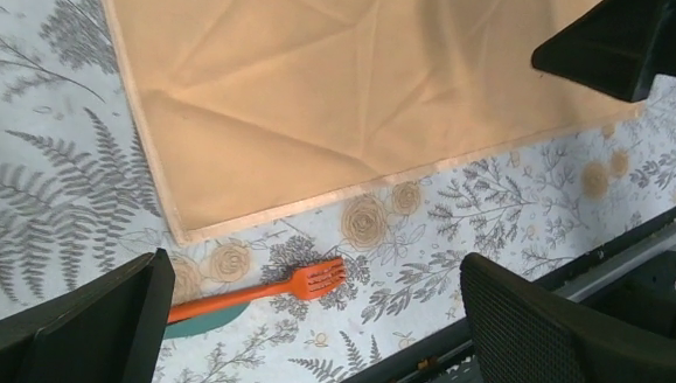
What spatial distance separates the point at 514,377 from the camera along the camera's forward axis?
4.27 inches

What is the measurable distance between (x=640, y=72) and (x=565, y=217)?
0.764ft

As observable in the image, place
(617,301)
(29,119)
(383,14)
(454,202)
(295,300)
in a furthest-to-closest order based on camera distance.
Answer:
(617,301) → (454,202) → (383,14) → (295,300) → (29,119)

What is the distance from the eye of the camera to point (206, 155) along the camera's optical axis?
0.325m

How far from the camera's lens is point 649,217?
539 mm

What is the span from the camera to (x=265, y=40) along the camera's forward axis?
34.2cm

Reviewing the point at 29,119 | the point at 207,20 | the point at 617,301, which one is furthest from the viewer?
the point at 617,301

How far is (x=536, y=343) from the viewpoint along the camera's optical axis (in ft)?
0.318

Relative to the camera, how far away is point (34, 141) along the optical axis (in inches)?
11.03

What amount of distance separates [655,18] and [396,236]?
0.216 meters

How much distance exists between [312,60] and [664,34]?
0.211 metres

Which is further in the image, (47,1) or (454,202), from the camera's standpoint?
(454,202)

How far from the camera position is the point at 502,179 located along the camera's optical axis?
44.3cm

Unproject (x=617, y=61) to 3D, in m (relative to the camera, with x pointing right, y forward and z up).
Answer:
(0.159, 0.290, 0.074)

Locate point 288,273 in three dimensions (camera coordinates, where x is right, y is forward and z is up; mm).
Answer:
(-35, 354, -58)

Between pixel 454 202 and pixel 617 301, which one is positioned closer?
pixel 454 202

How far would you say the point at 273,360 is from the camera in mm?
349

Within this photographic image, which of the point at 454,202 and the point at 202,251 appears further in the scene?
the point at 454,202

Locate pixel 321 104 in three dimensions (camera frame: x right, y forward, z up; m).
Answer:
(-0.012, 0.362, 0.063)

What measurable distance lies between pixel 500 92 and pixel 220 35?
0.806ft

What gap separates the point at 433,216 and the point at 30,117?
292 mm

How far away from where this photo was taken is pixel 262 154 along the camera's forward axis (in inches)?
13.48

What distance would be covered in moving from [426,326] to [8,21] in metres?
0.355
